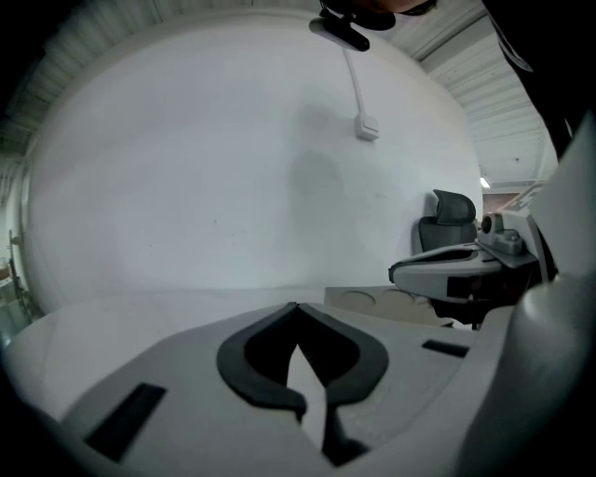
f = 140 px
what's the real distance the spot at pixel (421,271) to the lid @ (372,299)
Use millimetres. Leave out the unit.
231
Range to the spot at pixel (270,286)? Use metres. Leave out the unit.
0.422
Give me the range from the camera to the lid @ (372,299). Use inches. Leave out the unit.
11.4
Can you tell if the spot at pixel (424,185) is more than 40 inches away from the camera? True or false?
false
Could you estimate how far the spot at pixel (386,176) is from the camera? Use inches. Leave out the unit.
19.4
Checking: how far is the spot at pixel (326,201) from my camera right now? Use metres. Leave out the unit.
0.443
